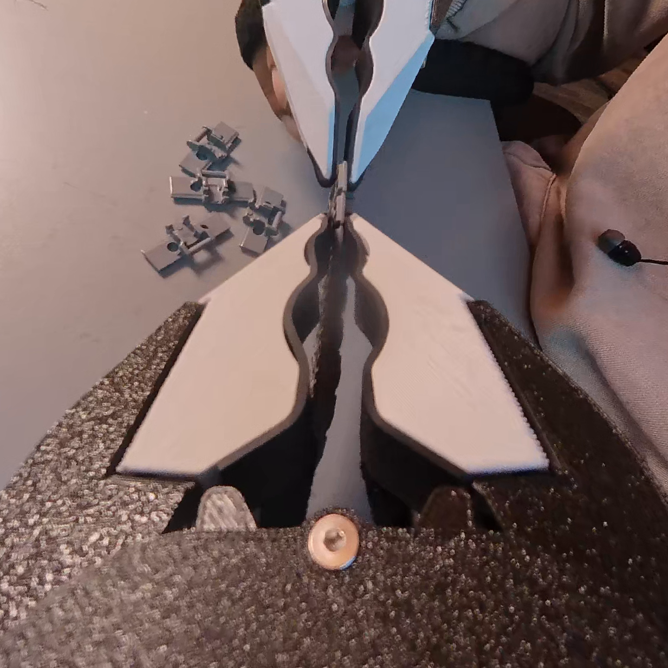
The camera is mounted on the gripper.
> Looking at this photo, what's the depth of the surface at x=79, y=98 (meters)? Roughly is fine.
0.19 m
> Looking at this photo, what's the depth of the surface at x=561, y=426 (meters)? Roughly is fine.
0.07 m
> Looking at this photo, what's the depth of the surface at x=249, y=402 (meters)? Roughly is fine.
0.08 m
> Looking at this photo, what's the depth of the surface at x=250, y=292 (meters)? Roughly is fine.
0.10 m
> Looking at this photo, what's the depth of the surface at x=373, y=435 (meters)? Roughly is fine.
0.08 m
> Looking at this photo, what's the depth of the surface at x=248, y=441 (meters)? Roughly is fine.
0.07 m
